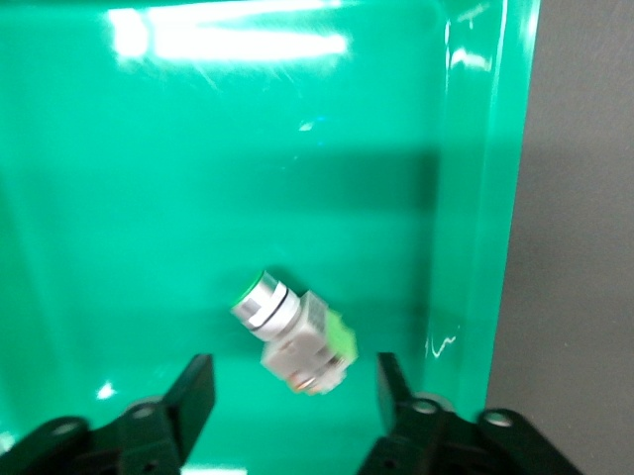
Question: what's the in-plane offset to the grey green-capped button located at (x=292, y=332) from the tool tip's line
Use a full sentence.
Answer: To line the gripper up with the grey green-capped button located at (x=292, y=332), it should move 0.2 cm to the left and 1.8 cm up.

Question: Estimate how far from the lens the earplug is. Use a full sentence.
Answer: I don't see any earplug in this image.

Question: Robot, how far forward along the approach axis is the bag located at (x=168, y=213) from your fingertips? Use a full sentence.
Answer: I'd need a view that shows the bag, and this one doesn't.

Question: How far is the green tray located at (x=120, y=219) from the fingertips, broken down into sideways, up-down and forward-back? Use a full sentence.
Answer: Getting the fingertips onto the green tray located at (x=120, y=219) requires moving 9.2 cm to the left, 7.1 cm up and 3.8 cm forward.

